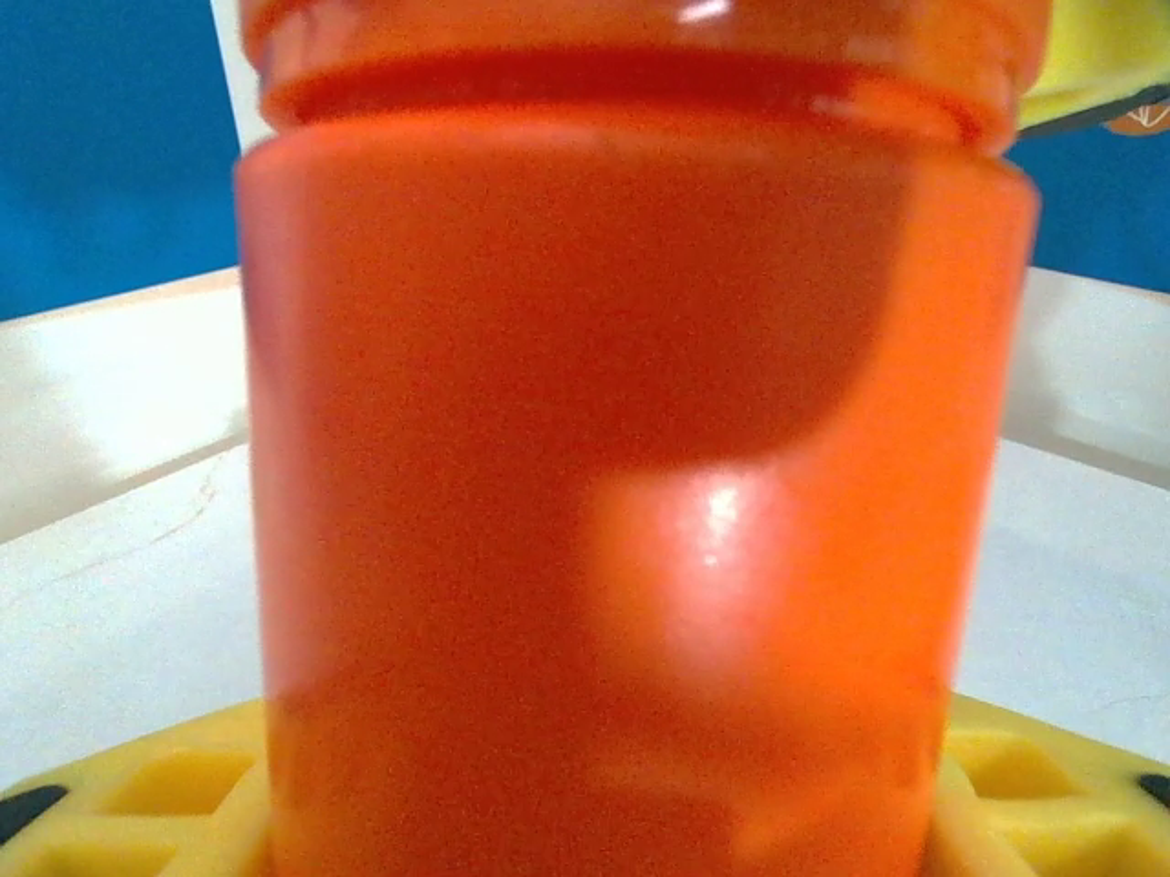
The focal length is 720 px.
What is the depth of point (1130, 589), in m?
0.44
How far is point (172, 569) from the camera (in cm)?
42.6
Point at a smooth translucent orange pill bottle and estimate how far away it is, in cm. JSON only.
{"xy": [631, 287], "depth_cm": 4.3}
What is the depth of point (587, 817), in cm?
4.9
